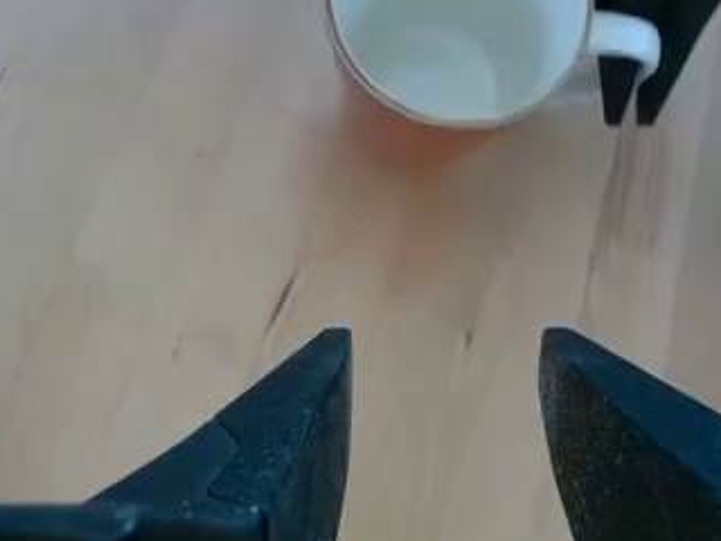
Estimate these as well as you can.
What's the camera depth reading for the surface at (x=296, y=373)? [mm] Format: JSON
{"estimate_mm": 88}

Please estimate how far the surface at (x=303, y=325) lies from the surface at (x=672, y=294). [mm] Format: JSON
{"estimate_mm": 188}

Which is closer to the camera if you compare the surface at (x=665, y=86) and the surface at (x=264, y=181)? Format: JSON
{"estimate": "surface at (x=665, y=86)"}

What's the camera depth reading for the surface at (x=303, y=325)? [mm] Format: JSON
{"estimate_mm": 342}

I'm wondering how far the surface at (x=183, y=34) is from the surface at (x=665, y=86). [mm] Format: JSON
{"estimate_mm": 234}

Distance of the surface at (x=672, y=294) from the lens? [mm] Format: JSON
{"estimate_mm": 369}

What's the straight distance from the surface at (x=264, y=181) over to the surface at (x=163, y=388)? [mm] Format: JSON
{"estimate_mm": 108}

